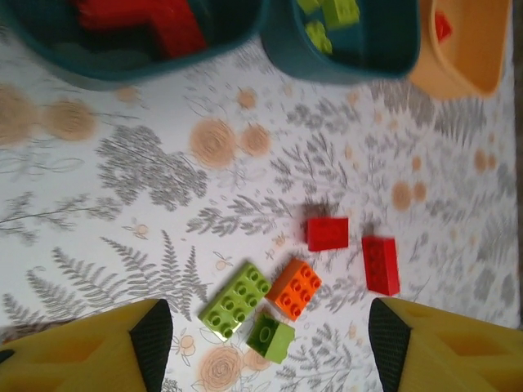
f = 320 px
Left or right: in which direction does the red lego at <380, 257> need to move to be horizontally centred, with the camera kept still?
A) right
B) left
B

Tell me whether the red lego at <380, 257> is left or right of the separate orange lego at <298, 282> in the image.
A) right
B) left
A

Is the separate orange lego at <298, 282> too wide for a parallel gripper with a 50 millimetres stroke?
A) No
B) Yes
A

